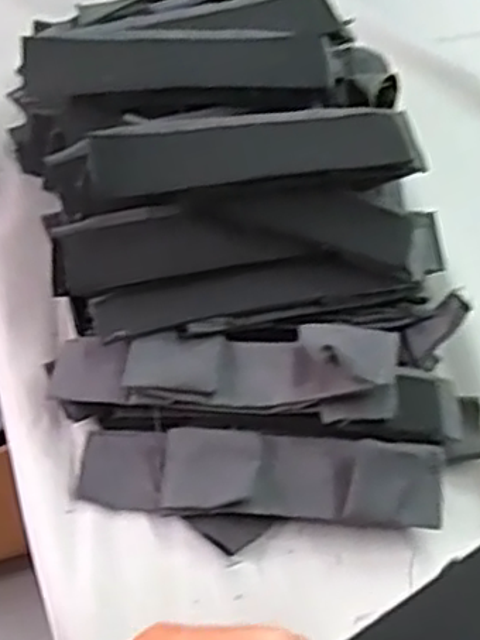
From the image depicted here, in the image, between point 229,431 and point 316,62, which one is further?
point 316,62

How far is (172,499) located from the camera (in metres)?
0.46

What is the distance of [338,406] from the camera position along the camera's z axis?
0.46m

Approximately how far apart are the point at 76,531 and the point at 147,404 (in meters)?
0.08

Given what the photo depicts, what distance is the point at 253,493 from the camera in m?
0.45

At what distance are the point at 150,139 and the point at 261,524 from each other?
22.5cm

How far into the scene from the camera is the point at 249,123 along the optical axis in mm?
500

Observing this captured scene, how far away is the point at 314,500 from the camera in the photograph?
0.45 m

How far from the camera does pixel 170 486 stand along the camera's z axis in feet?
1.50

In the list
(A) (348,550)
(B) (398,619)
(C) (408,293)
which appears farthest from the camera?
(C) (408,293)

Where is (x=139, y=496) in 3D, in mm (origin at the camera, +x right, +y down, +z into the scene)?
(-56, 98, 465)

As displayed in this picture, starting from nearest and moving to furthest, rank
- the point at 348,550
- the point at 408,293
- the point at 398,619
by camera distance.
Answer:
the point at 398,619, the point at 348,550, the point at 408,293

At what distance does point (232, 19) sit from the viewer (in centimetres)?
55.2

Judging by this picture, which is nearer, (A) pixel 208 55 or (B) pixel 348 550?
(B) pixel 348 550

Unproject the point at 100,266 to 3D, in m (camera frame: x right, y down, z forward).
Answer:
(-0.083, -0.031, 0.502)

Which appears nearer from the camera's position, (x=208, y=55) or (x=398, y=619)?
(x=398, y=619)

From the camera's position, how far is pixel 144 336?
0.48 metres

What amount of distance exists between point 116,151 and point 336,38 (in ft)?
0.61

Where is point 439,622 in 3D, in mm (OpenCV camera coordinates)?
(69, 105, 293)

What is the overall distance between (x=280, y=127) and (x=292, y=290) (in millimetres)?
94

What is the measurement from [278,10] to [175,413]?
10.86 inches

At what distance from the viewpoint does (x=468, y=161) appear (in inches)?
27.14

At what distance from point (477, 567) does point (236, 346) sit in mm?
217
